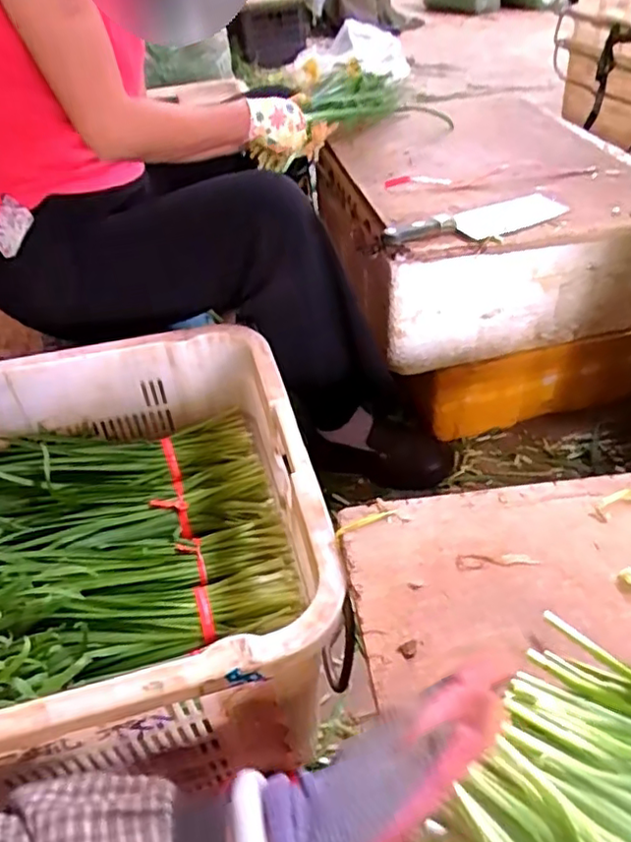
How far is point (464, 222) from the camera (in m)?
0.80
